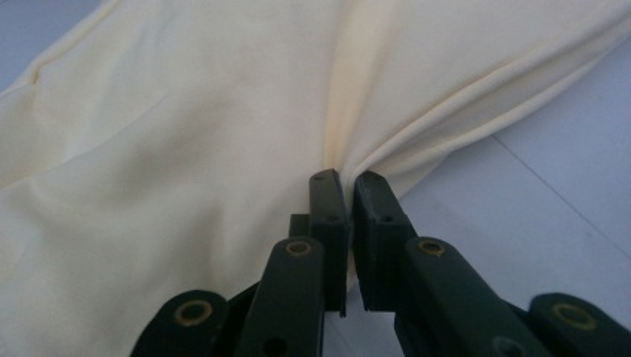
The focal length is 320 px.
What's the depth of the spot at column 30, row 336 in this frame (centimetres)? about 9.9 cm
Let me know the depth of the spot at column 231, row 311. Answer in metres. about 0.062 m
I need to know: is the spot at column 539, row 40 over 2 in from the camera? yep
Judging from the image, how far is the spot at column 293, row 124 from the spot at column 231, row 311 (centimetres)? about 7.2 cm
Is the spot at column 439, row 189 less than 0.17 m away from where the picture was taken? yep
